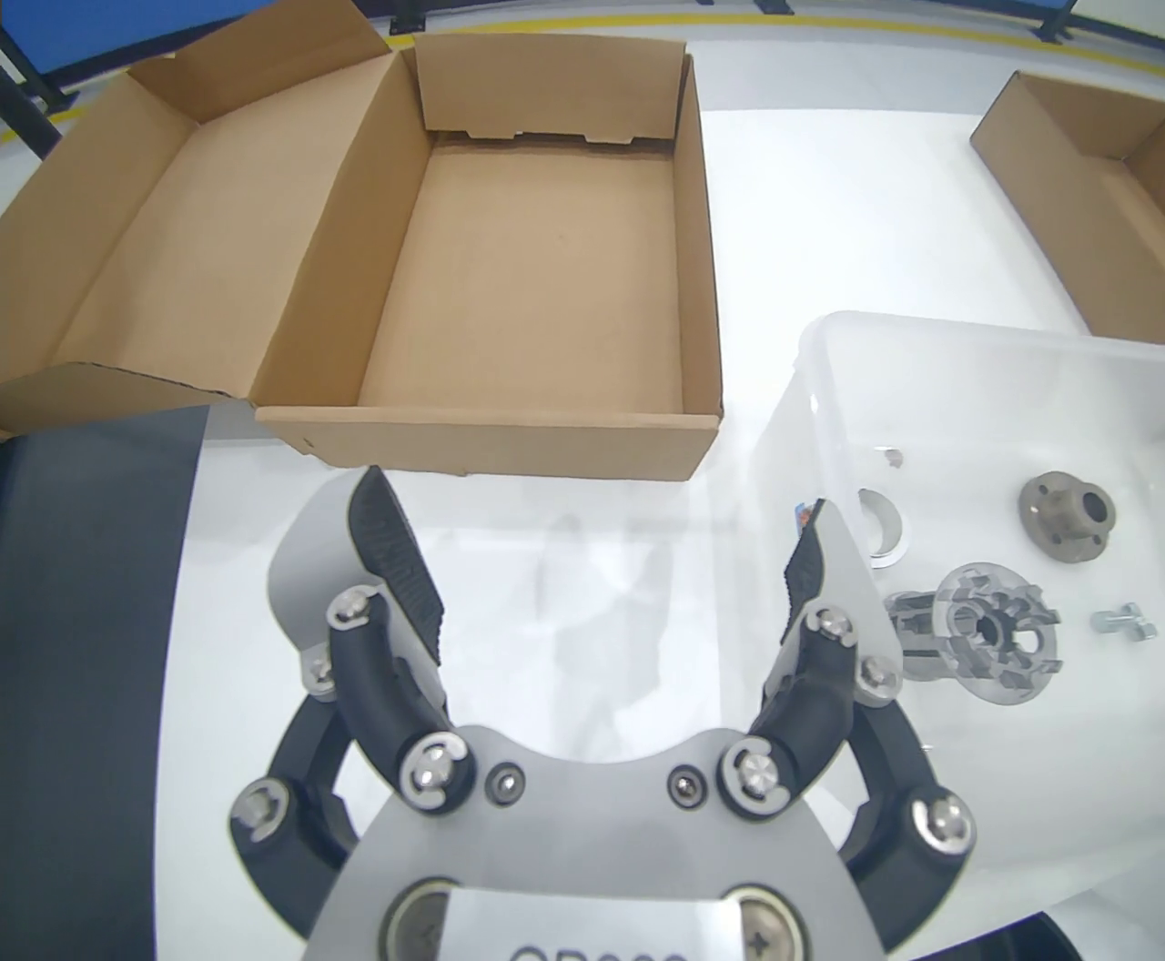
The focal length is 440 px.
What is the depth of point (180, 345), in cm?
22.8
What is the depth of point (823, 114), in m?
0.371
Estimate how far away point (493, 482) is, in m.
0.253
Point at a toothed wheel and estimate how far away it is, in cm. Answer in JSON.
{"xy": [986, 633], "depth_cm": 16.9}
